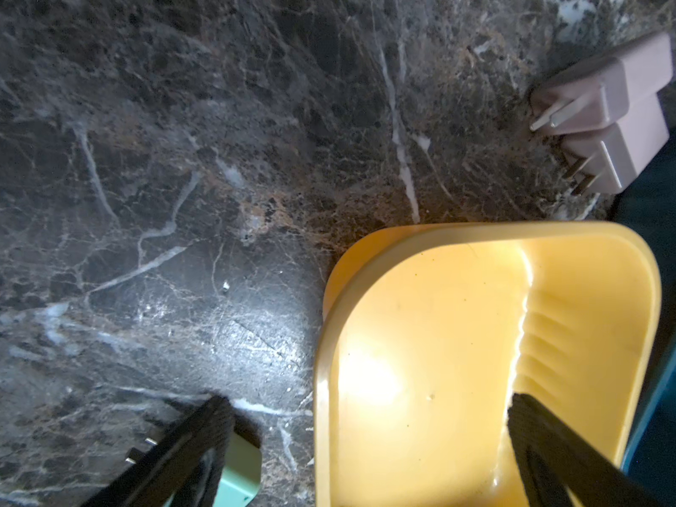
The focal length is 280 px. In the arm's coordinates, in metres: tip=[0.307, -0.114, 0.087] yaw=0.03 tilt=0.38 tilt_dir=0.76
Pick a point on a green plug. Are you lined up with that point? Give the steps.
Green plug: pixel (241, 474)
Spot straight below the gripper: (332, 317)
Error right in the picture ≈ -0.051 m
Error up in the picture ≈ -0.067 m
Picture right, in the arm's axes = (cos(yaw), sin(yaw)) = (cos(0.03), sin(0.03)) = (1.000, 0.030)
Picture up, in the arm's axes = (-sin(yaw), cos(yaw)) = (-0.030, 1.000)
Move = error right · picture right + error up · picture up = -0.051 · (1.000, 0.030) + (-0.067) · (-0.030, 1.000) = (-0.049, -0.069) m
Goal = tip + move = (0.307, -0.114) + (-0.049, -0.069) = (0.258, -0.183) m
Distance to move = √((-0.049)² + (-0.069)²) = 0.085 m
Lined up (within 0.02 m)? 0.085 ≥ 0.02, so no
